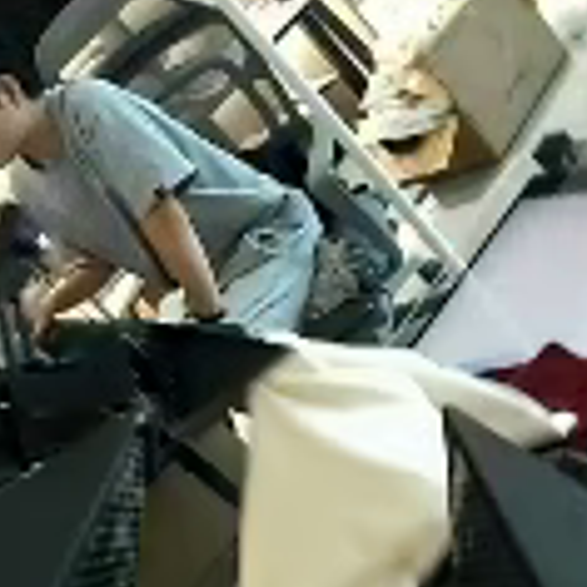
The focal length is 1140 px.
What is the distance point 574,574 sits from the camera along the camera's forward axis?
0.116 meters

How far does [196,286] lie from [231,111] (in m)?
0.913

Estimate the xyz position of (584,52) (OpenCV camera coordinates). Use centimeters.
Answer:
(93.0, -77.3, 368.2)

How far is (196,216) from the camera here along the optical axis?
2.310m

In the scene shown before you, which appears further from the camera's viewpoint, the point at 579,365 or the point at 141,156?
the point at 141,156

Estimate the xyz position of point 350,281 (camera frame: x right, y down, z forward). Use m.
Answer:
(0.121, -0.026, 2.425)

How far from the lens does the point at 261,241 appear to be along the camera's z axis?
2.391 meters

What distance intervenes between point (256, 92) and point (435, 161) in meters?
0.713

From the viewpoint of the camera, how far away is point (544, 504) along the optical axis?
0.132 metres

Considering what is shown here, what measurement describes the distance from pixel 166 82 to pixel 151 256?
28.29 inches

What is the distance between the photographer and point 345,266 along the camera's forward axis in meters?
2.446

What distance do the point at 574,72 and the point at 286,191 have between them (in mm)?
1573

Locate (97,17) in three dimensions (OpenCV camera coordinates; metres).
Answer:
(-0.476, -0.669, 2.757)

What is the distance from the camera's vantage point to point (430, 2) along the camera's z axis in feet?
12.698

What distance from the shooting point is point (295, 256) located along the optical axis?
2398 millimetres

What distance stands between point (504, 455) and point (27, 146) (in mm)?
2132

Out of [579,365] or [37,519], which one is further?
[579,365]

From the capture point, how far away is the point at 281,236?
2.400 meters

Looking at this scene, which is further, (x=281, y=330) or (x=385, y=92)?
(x=385, y=92)

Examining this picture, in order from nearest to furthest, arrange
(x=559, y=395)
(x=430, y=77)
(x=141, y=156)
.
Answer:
(x=559, y=395), (x=141, y=156), (x=430, y=77)

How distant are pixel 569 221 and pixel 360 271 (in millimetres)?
1095

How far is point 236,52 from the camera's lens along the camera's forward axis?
2.923m

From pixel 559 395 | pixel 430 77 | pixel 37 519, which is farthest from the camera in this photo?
pixel 430 77
